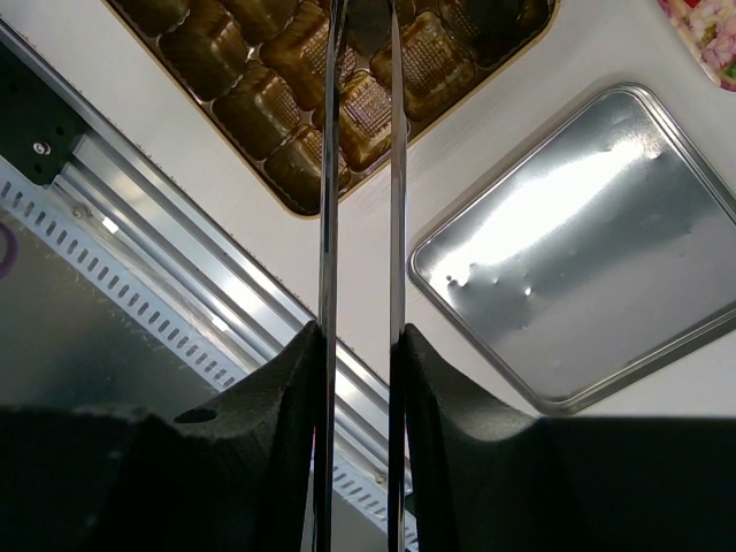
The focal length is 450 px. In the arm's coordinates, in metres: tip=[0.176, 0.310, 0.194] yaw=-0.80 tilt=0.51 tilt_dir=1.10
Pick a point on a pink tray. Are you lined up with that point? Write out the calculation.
Pink tray: at (704, 23)
Going straight down, the gripper lands at: (413, 203)
Offset right in the image ≈ 0.153 m
Offset up in the image ≈ 0.108 m
Image right, in the arm's axes = (cos(yaw), sin(yaw)) = (cos(-0.80), sin(-0.80)) = (0.697, -0.717)
Image up, in the arm's axes = (-sin(yaw), cos(yaw)) = (0.717, 0.697)
Move = offset right * image right + offset up * image up = 0.153 * (0.697, -0.717) + 0.108 * (0.717, 0.697) = (0.184, -0.034) m
Goal = tip + move = (0.176, 0.310) + (0.184, -0.034) = (0.360, 0.276) m
Length of the move = sqrt(0.184^2 + (-0.034)^2) = 0.187 m
Lined up (within 0.02 m)? 0.187 >= 0.02, so no
